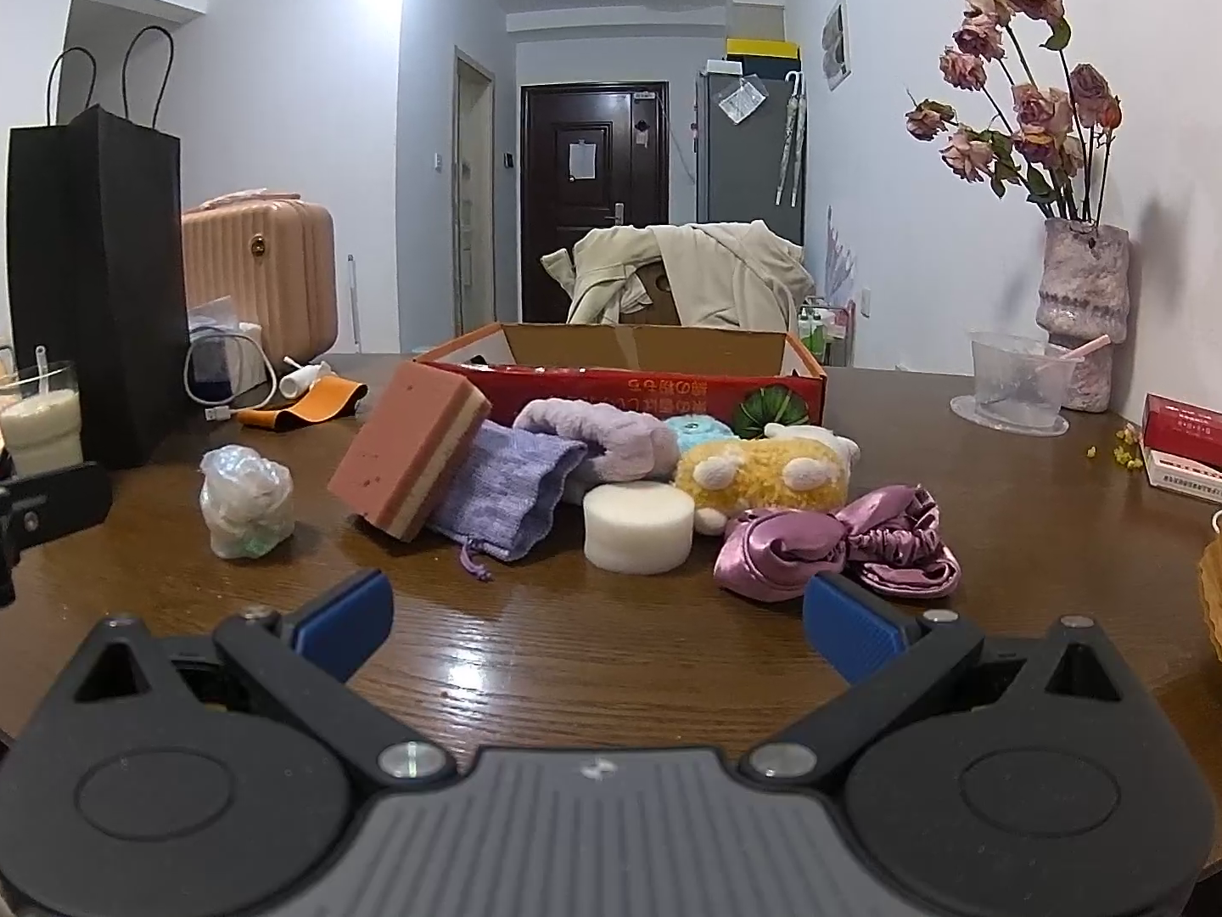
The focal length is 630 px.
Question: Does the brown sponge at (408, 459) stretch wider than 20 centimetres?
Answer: no

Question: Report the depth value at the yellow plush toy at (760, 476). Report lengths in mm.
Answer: 341 millimetres

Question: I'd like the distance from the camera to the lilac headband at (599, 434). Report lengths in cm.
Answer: 35.8 centimetres

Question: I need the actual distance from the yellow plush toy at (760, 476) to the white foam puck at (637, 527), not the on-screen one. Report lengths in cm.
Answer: 7.7 centimetres

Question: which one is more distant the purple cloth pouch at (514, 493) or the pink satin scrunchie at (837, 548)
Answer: the purple cloth pouch

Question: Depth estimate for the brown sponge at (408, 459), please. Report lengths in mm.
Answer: 340 millimetres

